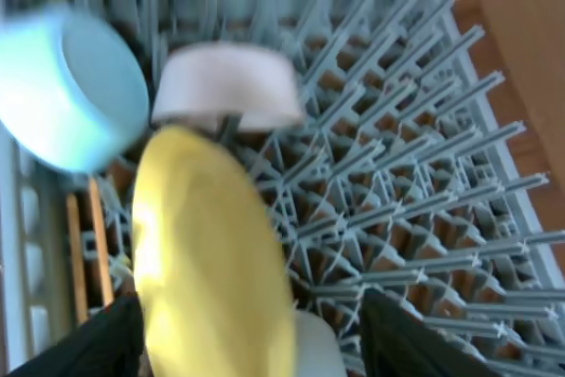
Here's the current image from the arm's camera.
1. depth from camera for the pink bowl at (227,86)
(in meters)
0.257 meters
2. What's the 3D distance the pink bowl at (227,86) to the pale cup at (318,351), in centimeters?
20.0 centimeters
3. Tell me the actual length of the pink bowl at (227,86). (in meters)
0.108 meters
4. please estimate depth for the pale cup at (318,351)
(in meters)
0.244 meters
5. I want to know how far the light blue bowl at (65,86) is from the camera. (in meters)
0.211 meters
